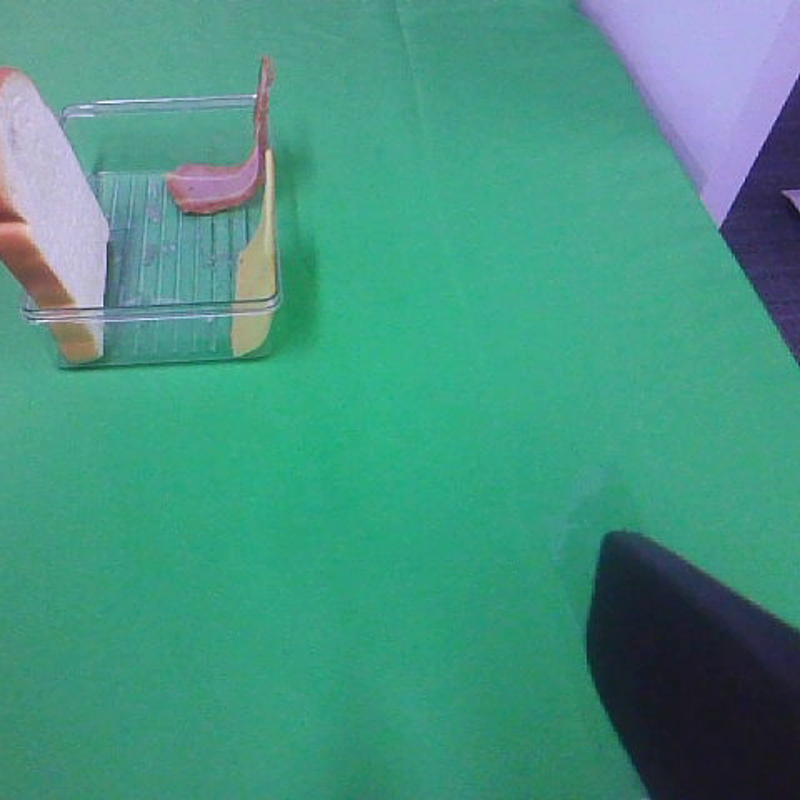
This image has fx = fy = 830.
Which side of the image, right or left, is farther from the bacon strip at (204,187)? right
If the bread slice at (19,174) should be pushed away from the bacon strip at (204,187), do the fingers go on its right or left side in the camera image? right
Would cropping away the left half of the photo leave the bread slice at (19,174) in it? no
